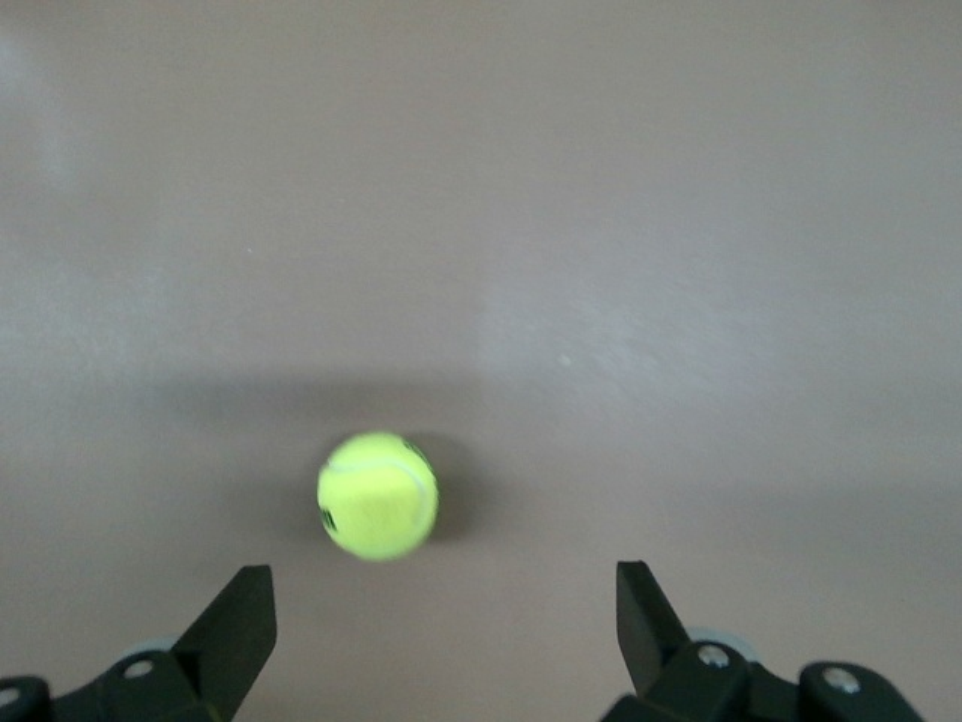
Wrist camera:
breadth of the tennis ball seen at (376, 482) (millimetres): 60
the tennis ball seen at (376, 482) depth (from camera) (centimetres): 30
